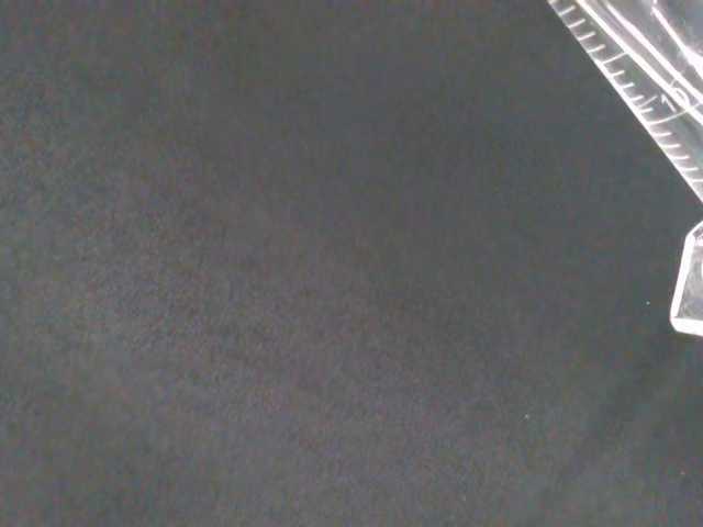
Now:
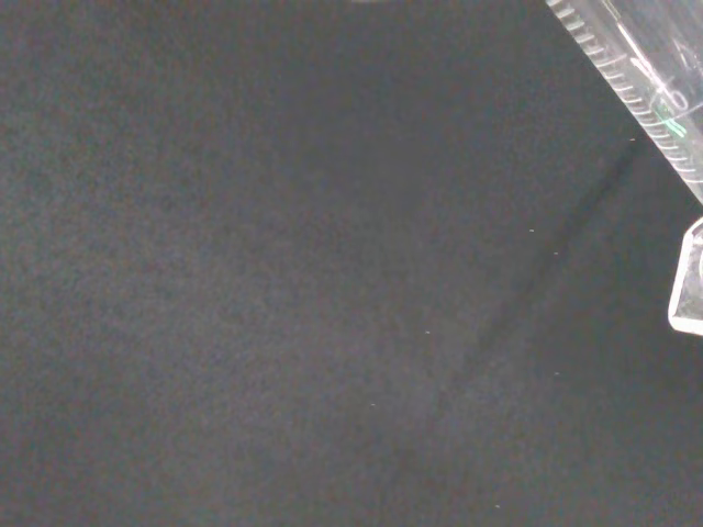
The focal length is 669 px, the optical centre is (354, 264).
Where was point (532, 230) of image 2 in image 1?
[648, 302]
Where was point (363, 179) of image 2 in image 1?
[452, 242]
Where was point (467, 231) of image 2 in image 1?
[571, 301]
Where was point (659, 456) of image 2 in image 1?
out of view
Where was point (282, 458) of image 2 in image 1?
out of view
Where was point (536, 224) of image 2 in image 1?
[653, 296]
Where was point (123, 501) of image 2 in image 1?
out of view
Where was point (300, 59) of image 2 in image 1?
[388, 118]
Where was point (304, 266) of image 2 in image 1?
[388, 334]
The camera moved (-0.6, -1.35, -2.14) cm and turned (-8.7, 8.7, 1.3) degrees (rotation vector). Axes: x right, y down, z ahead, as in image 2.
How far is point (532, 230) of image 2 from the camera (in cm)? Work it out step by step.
Match in image 1: (648, 302)
Lens distortion: small
Without the rotation = (648, 302) rotated by (8.7, -8.7, -1.3) degrees = (534, 195)
Parallax in y = 195 - 230 = -35 px
Pixels from centre = 195 - 264 = -69 px
Depth = (focal length * move down - pixels from centre * move ahead) / parallax = (669 * (-1.35) - (-69) * (-2.14)) / (-35) = (-903.15 - 147.66) / (-35) = -1050.81 / (-35) = 30.0 cm
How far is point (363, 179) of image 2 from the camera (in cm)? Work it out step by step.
Match in image 1: (452, 242)
Lens distortion: small
Without the rotation = (452, 242) rotated by (8.7, -8.7, -1.3) degrees = (349, 139)
Parallax in y = 139 - 179 = -40 px
Pixels from centre = 139 - 264 = -125 px
Depth = (focal length * move down - pixels from centre * move ahead) / parallax = (669 * (-1.35) - (-125) * (-2.14)) / (-40) = (-903.15 - 267.5) / (-40) = -1170.65 / (-40) = 29.3 cm
